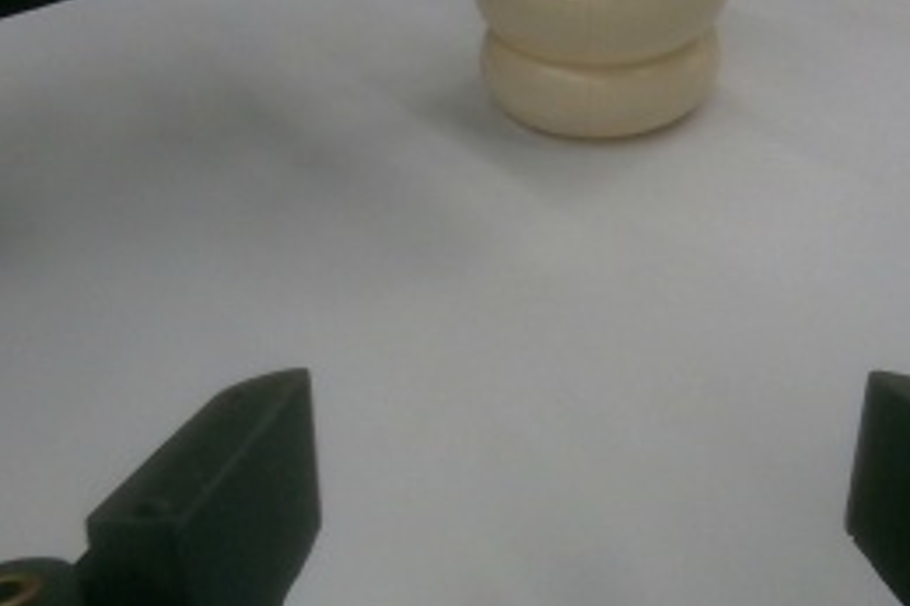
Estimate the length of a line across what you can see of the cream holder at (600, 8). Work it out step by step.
True size ≈ 9.0 cm
Edges: (488, 40), (715, 40)
Size in the image = 715 - 488 = 227 px
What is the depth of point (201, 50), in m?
0.386
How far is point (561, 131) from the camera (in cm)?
30.8
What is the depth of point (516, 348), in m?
0.241
